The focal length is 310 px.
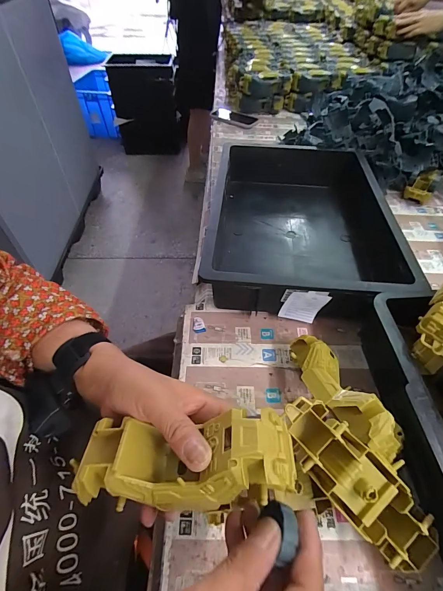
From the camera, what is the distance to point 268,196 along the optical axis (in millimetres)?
731

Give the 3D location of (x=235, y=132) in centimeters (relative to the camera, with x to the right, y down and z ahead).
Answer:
(4.6, -53.4, 99.7)

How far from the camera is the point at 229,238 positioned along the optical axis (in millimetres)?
612

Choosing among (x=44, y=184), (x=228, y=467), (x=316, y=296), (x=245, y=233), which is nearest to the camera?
(x=228, y=467)

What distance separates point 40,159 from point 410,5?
1802 millimetres

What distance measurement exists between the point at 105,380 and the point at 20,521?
0.13 meters

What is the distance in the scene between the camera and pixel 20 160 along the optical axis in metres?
1.62

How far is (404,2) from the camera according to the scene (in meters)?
1.20

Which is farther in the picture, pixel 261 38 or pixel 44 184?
pixel 44 184

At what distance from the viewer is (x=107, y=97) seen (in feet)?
7.78

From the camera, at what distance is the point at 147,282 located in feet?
5.02

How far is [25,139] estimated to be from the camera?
1.55 metres

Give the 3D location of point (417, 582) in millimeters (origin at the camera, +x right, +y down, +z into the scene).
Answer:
(191, 279, 297)

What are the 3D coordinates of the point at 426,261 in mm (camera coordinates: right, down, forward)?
(391, -65, 582)

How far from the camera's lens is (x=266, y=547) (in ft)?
0.64

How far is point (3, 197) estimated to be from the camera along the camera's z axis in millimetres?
1656

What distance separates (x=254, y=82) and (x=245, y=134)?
0.21 m

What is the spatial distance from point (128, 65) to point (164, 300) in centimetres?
184.6

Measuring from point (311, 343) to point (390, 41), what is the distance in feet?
4.57

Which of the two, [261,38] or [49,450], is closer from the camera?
[49,450]

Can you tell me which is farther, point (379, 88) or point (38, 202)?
point (38, 202)

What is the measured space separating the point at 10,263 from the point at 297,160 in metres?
0.63

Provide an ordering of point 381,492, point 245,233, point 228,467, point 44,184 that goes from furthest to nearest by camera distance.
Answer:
1. point 44,184
2. point 245,233
3. point 381,492
4. point 228,467
